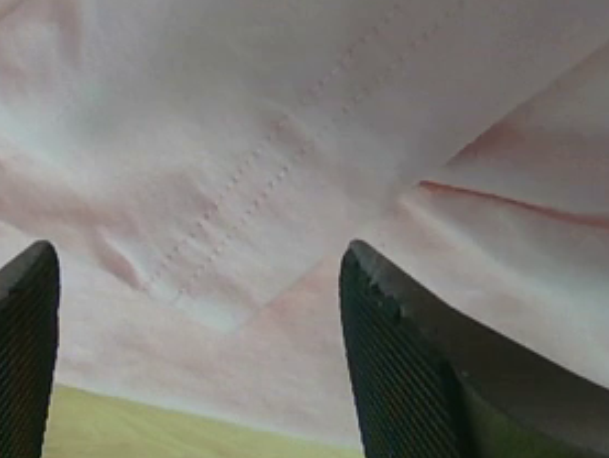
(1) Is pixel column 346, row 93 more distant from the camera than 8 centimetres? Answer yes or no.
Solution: yes
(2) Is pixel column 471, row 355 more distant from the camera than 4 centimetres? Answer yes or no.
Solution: yes
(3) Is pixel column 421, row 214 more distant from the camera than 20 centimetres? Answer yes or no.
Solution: no
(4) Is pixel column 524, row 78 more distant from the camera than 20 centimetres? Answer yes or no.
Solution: no
